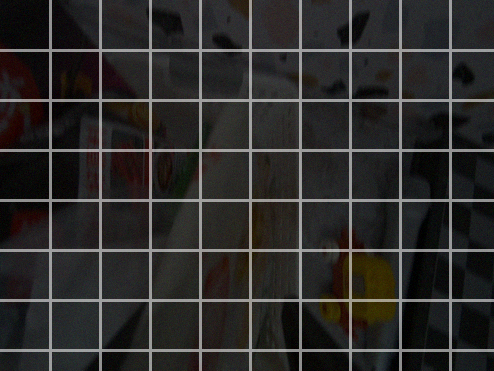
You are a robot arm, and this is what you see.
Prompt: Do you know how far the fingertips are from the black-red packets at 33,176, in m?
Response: 0.115

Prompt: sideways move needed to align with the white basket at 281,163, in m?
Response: right by 0.068

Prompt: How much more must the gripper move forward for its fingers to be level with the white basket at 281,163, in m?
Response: 0.175

